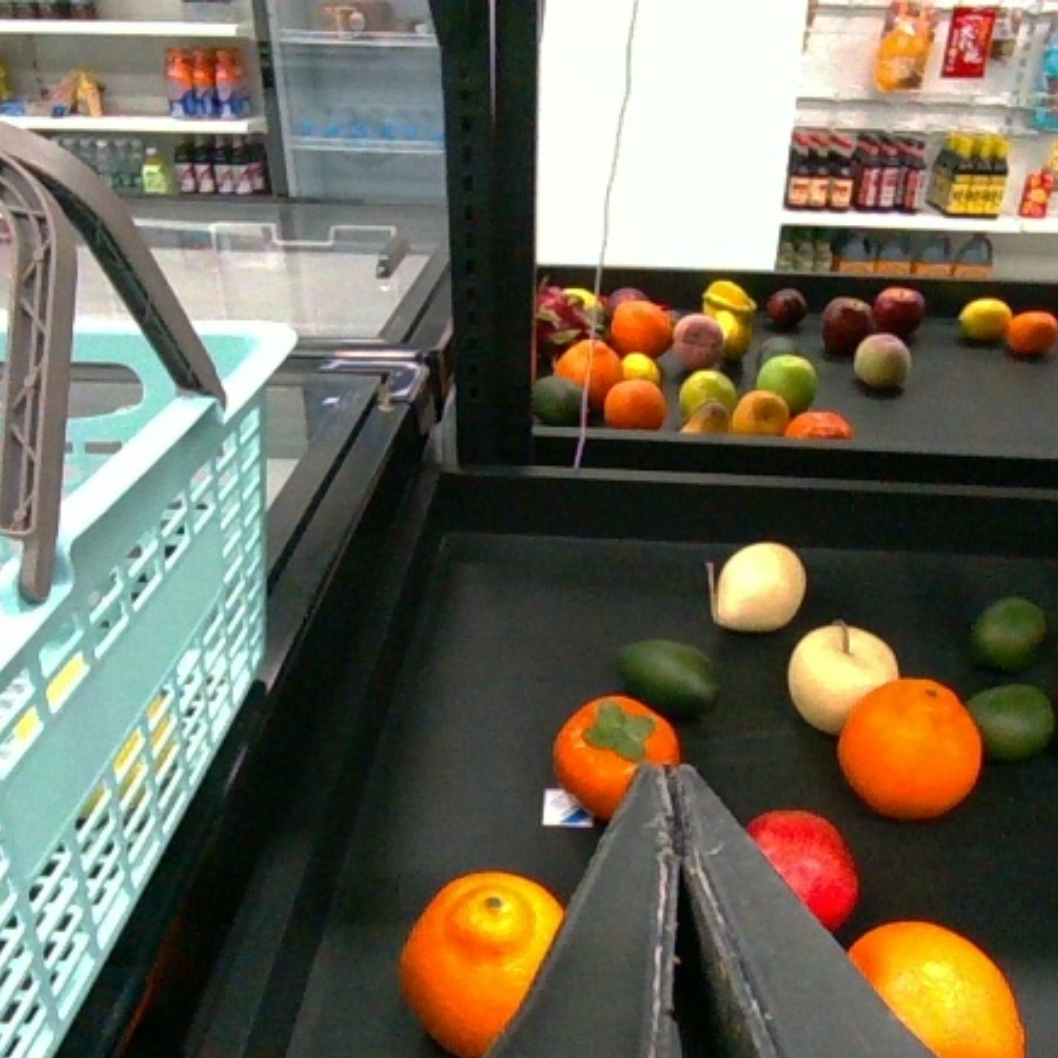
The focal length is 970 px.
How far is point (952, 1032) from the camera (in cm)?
48.3
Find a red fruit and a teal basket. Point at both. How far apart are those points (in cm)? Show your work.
Red fruit: at (804, 862), depth ≈ 57.2 cm
Teal basket: at (18, 634), depth ≈ 26.0 cm
Offset across the image ≈ 32.2 cm
Depth offset = 57.2 - 26.0 = 31.2 cm
Distance = √(offset across the image² + depth offset²) = √(32.2² + 31.2²) = 44.8 cm
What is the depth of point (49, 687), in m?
0.312
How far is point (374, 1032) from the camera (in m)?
0.538
